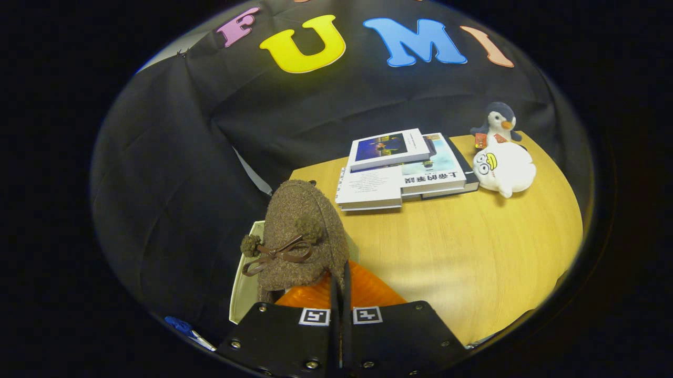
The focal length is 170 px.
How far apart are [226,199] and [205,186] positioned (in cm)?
15.1

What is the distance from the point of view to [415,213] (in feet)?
1.317

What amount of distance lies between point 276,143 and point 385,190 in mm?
632

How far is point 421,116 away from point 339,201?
0.532 m

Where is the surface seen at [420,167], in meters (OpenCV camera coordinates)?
(0.203, -0.083, 0.409)

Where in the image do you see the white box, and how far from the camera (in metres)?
(243, 284), 0.245 metres

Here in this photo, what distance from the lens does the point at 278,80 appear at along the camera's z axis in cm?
51.7

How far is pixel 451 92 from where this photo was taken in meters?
0.458

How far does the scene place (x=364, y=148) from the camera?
52.4 centimetres

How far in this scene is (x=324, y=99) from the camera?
0.588 m

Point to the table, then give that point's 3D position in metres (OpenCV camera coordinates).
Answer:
(473,247), at (0.288, 0.129, 0.280)

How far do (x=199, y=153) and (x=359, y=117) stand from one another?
31.13 inches

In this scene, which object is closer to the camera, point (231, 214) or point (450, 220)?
point (450, 220)

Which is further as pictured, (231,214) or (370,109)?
(231,214)

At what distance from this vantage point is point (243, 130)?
0.724 metres

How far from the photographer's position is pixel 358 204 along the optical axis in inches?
16.54

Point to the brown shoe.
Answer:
(302, 233)

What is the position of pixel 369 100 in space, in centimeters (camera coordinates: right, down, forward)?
(11.0, -42.6, 57.1)

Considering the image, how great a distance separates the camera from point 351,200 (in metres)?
0.421

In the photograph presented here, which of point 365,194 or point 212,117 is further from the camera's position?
point 212,117
